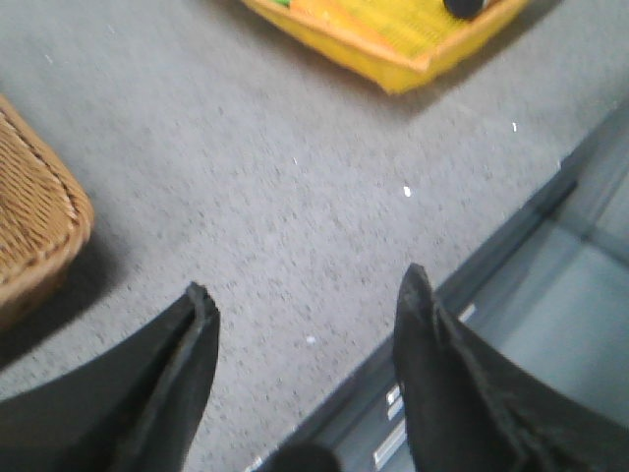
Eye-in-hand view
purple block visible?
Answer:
No
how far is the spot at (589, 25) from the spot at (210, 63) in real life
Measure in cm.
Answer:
About 38.8 cm
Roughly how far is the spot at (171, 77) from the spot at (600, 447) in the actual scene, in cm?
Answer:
About 47.2 cm
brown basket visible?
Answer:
Yes
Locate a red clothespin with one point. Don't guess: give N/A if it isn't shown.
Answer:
N/A
